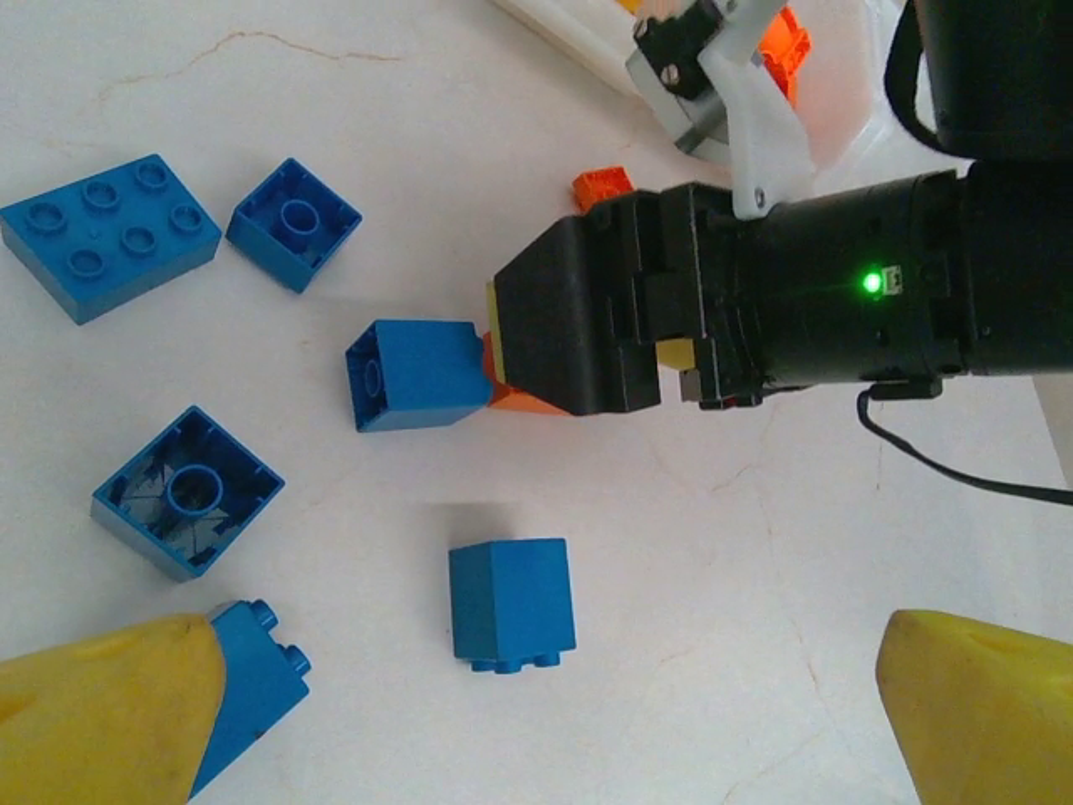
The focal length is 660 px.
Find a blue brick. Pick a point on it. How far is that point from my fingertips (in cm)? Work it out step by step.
Where the fingertips would meet: at (548, 646), depth ~ 9.4 cm
Blue brick: at (103, 238), depth ~ 19.0 cm
Ahead = object depth - fingertip depth = 19.0 - 9.4 = 9.6 cm
Right of the fingertips ~ -12.8 cm
Down from the fingertips ~ -8.2 cm
Total distance = sqrt(ahead**2 + right**2 + down**2) = sqrt(9.6**2 + (-12.8)**2 + (-8.2)**2) = 18.0 cm
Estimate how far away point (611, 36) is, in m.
0.331
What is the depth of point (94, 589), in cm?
18.2
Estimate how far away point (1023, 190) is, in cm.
14.7
